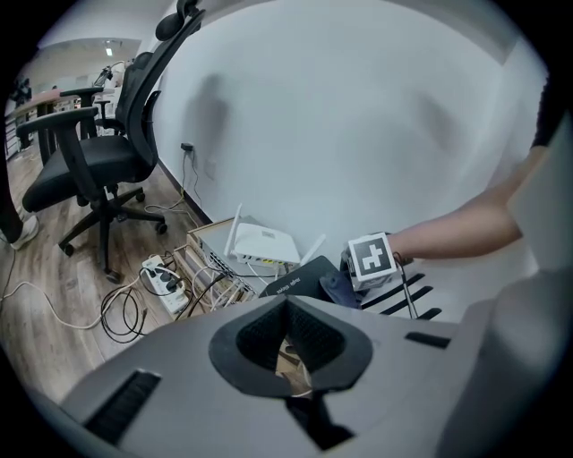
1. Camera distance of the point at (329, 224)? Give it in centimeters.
42.4cm
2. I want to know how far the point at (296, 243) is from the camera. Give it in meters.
0.508m
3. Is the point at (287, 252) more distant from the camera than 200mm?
yes
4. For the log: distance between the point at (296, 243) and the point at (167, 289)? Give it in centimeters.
48.9cm
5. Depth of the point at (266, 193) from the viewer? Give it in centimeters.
50.1cm
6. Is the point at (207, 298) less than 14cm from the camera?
no
